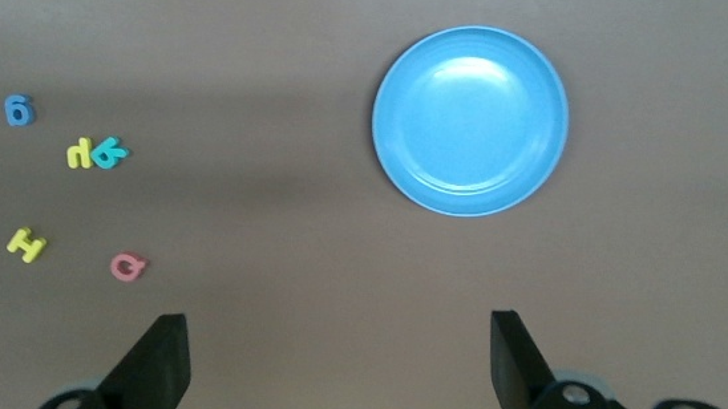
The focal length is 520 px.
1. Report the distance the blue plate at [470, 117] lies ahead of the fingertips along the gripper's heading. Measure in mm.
Approx. 382 mm.
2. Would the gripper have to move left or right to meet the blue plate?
Right.
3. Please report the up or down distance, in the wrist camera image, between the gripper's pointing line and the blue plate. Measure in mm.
31 mm up.
